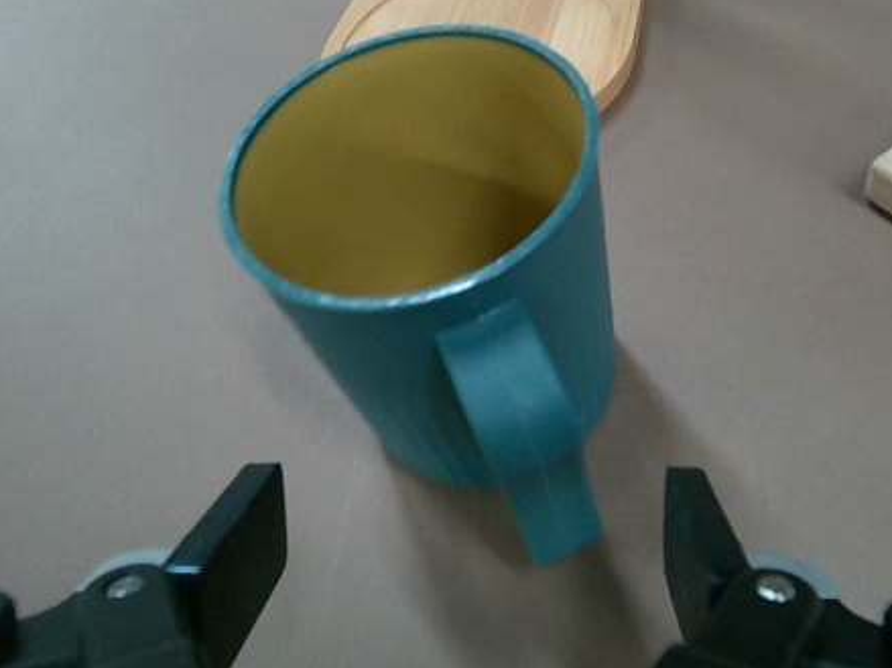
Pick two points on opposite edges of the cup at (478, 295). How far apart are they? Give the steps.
True size ≈ 7.1 cm
Opposite edges: (284, 310), (608, 286)
Size in pixels = √((608 − 284)² + (310 − 286)²) = 325 px
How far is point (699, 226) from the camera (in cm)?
26.4
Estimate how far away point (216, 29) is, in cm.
39.8
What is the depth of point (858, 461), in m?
0.20
